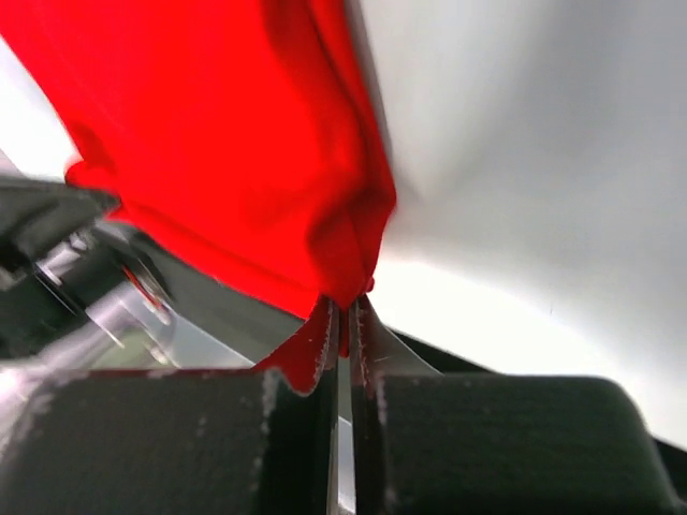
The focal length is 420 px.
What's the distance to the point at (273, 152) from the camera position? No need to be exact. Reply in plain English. Seen from the camera, the point at (273, 152) lies at a depth of 6 in.
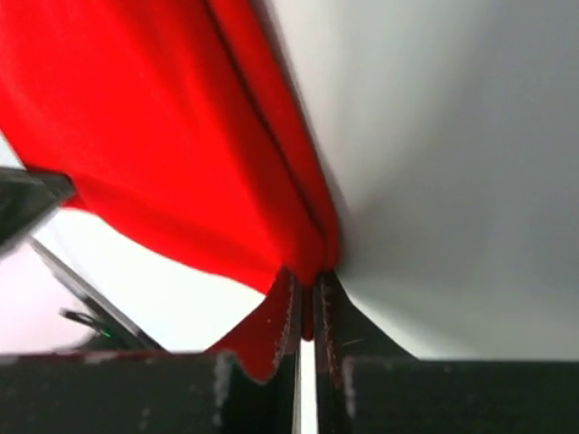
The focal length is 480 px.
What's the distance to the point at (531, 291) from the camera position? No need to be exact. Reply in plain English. Seen from the camera, the point at (531, 291) lies at a depth of 4 in.
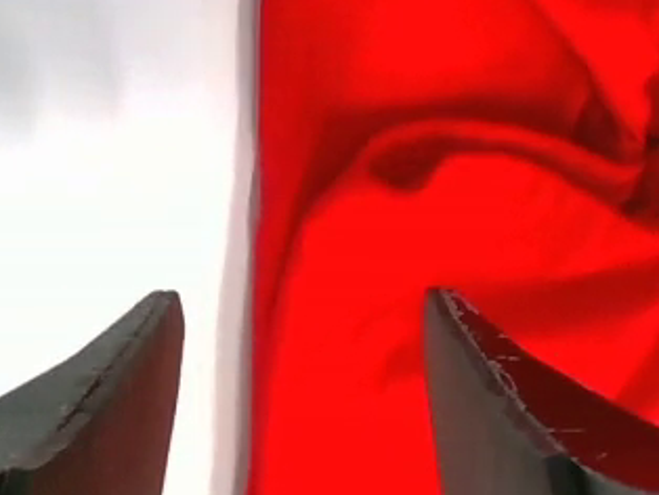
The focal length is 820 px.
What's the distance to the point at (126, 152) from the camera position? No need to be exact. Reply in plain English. Seen from the camera, the point at (126, 152) lies at a depth of 7 in.
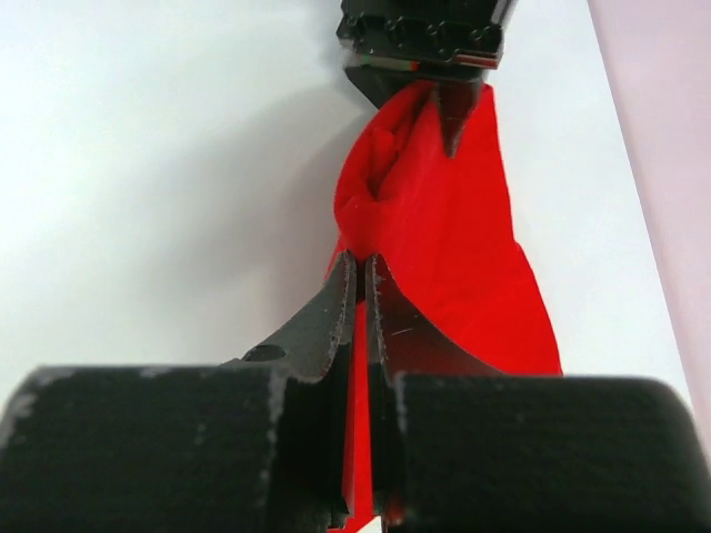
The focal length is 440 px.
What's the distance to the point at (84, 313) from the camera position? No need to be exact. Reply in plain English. Seen from the camera, the point at (84, 313) lies at a depth of 8 in.
